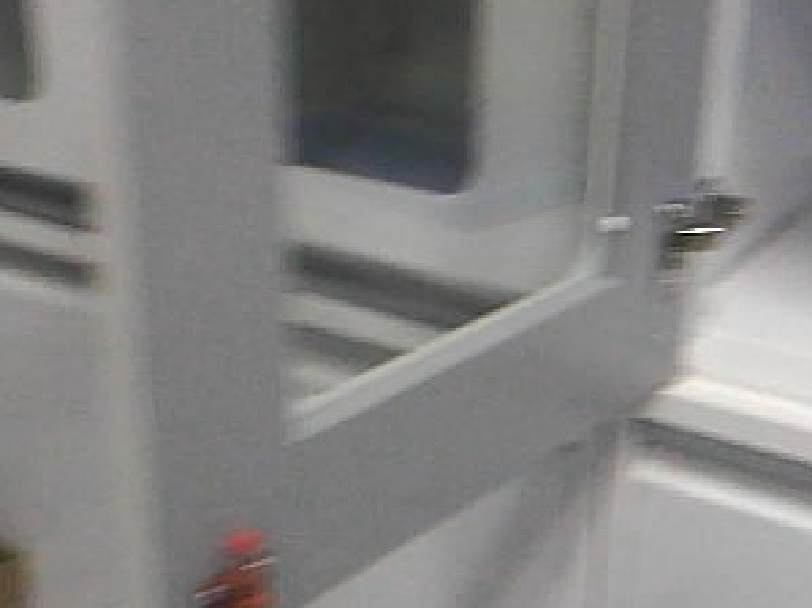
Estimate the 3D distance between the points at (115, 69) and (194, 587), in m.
0.227
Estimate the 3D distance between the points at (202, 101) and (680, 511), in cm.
51.3
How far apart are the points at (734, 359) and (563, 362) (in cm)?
18.9
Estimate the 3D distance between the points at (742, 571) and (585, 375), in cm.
21.8
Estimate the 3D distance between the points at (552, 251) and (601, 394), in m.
0.141
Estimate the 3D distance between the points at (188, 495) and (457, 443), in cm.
17.8
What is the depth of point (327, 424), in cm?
62.9
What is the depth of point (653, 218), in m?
0.788
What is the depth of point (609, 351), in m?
0.791
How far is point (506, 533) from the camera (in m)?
1.024
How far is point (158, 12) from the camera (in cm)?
49.1
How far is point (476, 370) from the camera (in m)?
0.705
